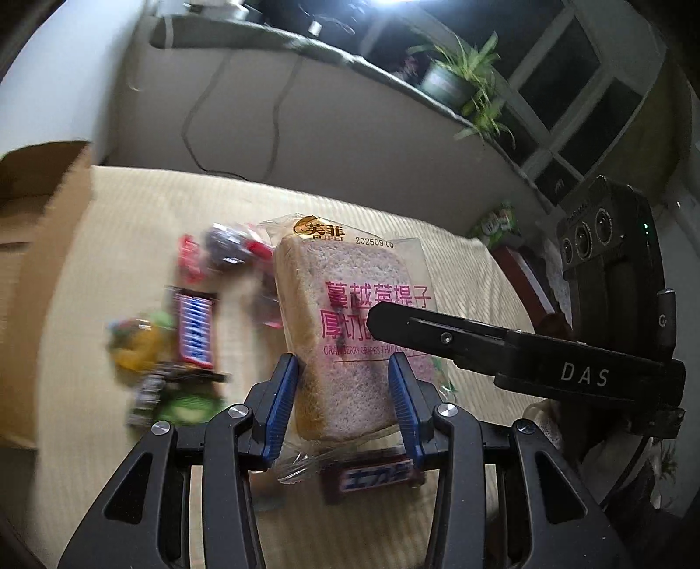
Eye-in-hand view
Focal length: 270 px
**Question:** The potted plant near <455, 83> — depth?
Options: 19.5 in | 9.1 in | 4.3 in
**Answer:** 19.5 in

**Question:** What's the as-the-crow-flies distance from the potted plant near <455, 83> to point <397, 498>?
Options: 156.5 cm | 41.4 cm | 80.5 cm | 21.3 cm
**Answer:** 80.5 cm

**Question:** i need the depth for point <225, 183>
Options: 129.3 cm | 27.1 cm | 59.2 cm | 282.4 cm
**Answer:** 27.1 cm

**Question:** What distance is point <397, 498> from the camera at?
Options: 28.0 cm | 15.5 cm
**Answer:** 15.5 cm

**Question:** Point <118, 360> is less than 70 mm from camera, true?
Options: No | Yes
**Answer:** No

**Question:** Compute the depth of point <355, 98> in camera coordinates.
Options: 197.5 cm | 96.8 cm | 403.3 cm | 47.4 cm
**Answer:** 47.4 cm

